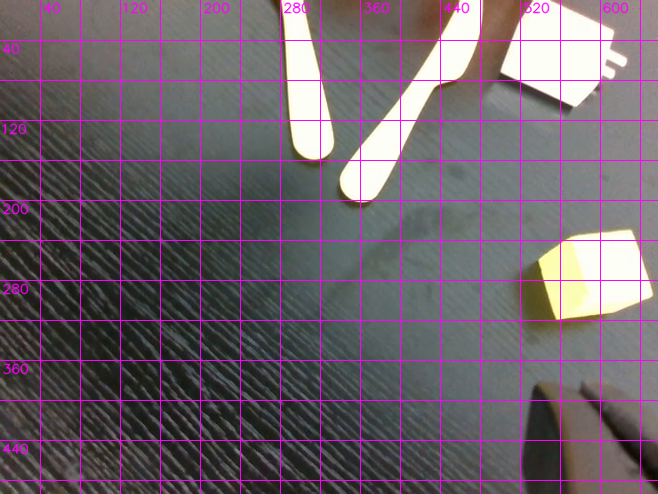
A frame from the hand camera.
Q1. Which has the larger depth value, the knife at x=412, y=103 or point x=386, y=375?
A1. The knife at x=412, y=103.

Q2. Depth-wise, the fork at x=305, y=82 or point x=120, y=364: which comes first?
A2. Point x=120, y=364.

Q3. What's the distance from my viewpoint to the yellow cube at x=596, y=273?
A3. 313 mm.

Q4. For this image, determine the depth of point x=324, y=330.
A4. 314 mm.

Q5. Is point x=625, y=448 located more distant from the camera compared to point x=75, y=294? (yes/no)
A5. No.

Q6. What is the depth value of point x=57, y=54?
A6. 338 mm.

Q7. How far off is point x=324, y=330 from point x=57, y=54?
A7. 206 mm.

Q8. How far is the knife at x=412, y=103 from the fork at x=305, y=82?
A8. 64 mm.

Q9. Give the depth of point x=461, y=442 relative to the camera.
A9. 308 mm.

